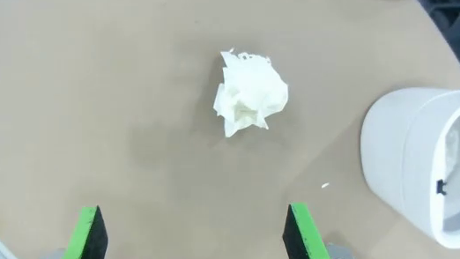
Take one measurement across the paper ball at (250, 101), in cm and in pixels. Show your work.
Actual size ≈ 7.3 cm
Opposite edges: (247, 127), (257, 55)
Apparent size = √((257 - 247)² + (127 - 55)²) = 73 px
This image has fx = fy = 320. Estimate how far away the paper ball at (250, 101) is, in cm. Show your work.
Depth = focal length · actual size / apparent size = 320 · 7.3 / 73 = 32.0 cm
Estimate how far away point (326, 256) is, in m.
0.101
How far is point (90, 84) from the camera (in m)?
0.316
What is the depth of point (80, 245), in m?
0.104
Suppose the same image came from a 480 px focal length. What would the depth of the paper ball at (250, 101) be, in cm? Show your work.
Depth = focal length · actual size / apparent size = 480 · 7.3 / 73 = 48.0 cm
